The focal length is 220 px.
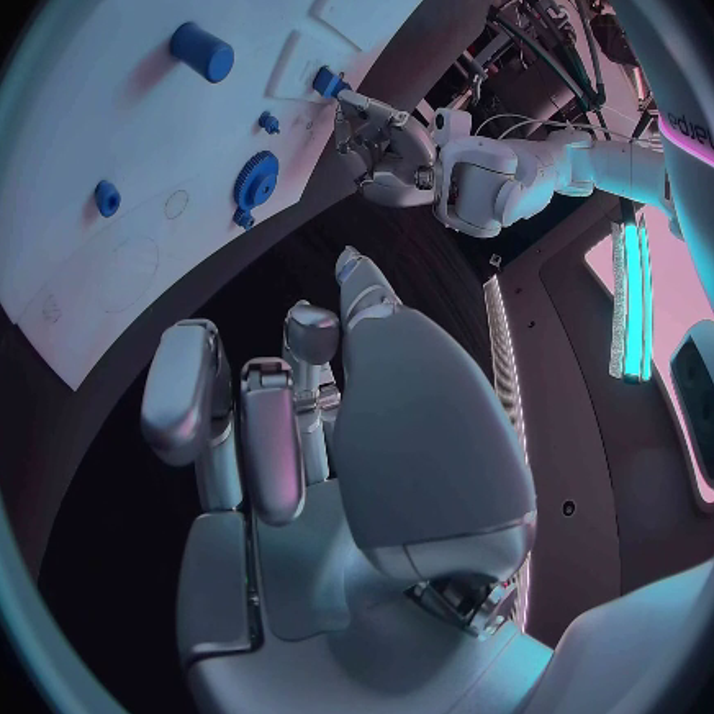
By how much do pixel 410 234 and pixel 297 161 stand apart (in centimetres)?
158.4

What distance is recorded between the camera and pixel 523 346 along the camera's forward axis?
64.61 inches

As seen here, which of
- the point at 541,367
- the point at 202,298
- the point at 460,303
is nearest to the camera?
the point at 202,298

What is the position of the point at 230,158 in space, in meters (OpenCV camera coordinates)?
(-0.118, -0.144, 0.151)

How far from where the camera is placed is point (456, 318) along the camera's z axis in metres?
1.68

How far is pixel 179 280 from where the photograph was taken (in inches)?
8.14

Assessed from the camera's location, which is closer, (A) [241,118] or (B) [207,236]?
(A) [241,118]

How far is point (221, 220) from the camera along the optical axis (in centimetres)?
20.5

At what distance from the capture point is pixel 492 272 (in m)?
2.38

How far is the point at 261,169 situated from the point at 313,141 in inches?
4.48

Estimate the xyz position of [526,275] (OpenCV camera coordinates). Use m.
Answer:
(1.891, -0.714, 1.957)

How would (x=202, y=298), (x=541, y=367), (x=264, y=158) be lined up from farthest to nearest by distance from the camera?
(x=541, y=367)
(x=202, y=298)
(x=264, y=158)

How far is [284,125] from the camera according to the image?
0.18 meters

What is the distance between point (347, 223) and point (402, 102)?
820mm

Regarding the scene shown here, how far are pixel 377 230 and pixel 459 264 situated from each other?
137.3cm

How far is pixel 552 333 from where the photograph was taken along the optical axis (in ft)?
4.68

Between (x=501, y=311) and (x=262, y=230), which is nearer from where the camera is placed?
(x=262, y=230)

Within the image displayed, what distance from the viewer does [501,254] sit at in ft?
7.40

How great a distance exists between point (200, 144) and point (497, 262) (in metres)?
2.97

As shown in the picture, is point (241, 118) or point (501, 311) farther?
point (501, 311)

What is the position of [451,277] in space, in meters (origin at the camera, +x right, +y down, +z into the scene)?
(0.894, -0.603, 1.928)

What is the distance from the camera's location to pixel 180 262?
0.18 meters

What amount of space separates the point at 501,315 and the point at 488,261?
676mm
